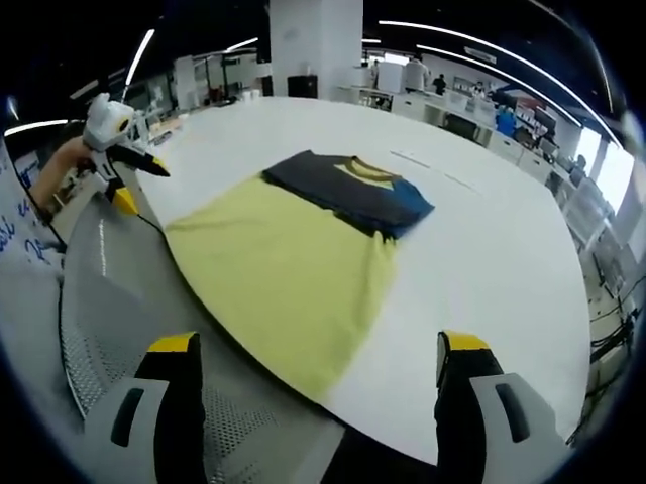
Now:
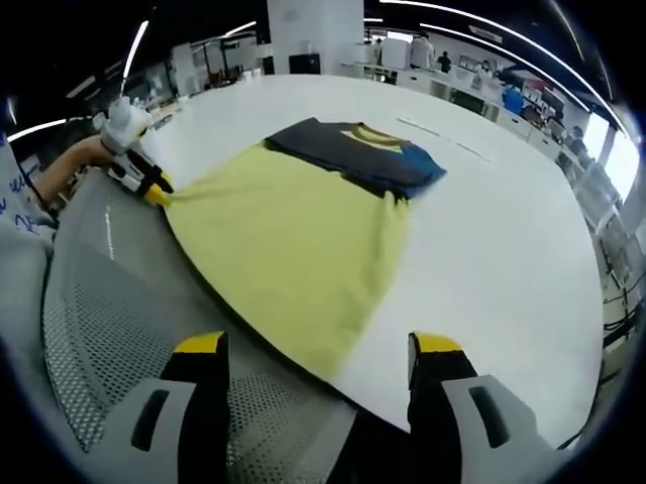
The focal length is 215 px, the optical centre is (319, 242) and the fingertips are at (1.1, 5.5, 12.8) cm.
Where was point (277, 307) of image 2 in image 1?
[272, 336]
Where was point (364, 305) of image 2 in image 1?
[352, 337]
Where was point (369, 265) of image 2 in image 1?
[357, 301]
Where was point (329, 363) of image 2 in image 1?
[320, 388]
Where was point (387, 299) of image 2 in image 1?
[373, 332]
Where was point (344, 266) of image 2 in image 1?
[335, 303]
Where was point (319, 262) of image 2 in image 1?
[312, 298]
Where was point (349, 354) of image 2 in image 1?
[339, 380]
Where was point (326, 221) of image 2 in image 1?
[319, 260]
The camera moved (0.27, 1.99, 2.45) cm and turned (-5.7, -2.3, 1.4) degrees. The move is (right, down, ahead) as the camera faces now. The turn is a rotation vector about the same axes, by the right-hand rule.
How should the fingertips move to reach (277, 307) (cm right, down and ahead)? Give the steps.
Same point in image 1: (272, 336)
Lens distortion: small
Without the rotation = (272, 336) rotated by (5.7, 2.3, -1.4) degrees = (284, 312)
Shift in x = 284 - 277 = 7 px, too small to triangulate
Depth by eye ≈ 19.1 cm
Right of the camera ≈ -3.9 cm
Down from the camera ≈ 6.1 cm
Offset = (right, down, depth) - fingertips = (-3.9, 6.1, 19.1) - (1.1, 5.5, 12.8) = (-5.0, 0.6, 6.3) cm
If I closed now, would that point be between the fingertips? no
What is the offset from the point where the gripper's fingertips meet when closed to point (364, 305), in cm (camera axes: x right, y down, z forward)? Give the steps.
Same point in image 1: (352, 337)
Lens distortion: small
Without the rotation = (352, 337) rotated by (5.7, 2.3, -1.4) degrees = (361, 312)
Shift in y = 312 - 305 = 7 px, too small to triangulate
Depth by eye ≈ 18.5 cm
Right of the camera ≈ 4.1 cm
Down from the camera ≈ 5.7 cm
Offset = (right, down, depth) - fingertips = (4.1, 5.7, 18.5) - (1.1, 5.5, 12.8) = (3.0, 0.2, 5.7) cm
If I closed now, would that point be between the fingertips? no
